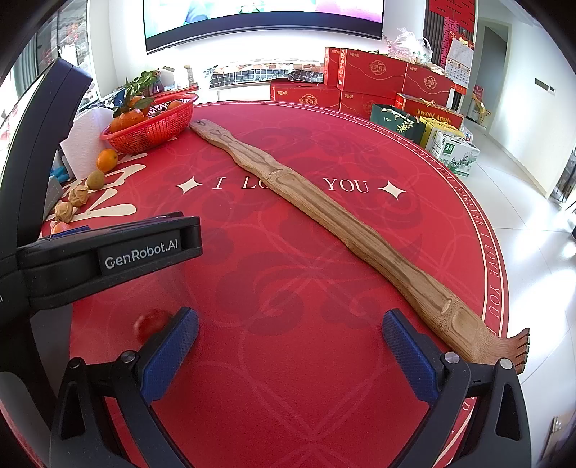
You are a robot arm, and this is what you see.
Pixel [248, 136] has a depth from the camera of 25.5 cm.
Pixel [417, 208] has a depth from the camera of 17.5 cm.
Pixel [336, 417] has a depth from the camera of 8.2 cm.
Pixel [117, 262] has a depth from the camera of 6.5 cm.
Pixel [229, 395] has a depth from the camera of 8.8 cm.
